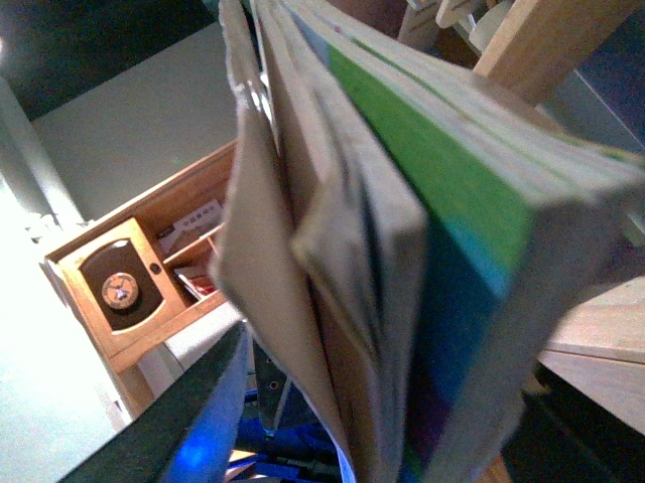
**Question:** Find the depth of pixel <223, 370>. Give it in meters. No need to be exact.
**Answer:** 0.08 m

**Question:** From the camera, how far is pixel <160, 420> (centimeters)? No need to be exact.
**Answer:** 7 cm

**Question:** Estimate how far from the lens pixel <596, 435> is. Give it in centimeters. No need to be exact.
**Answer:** 6 cm

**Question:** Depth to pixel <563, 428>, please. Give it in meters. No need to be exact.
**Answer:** 0.07 m

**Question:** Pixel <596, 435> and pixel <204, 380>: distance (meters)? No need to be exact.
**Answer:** 0.07 m

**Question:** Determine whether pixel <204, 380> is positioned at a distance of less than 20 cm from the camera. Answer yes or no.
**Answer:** yes

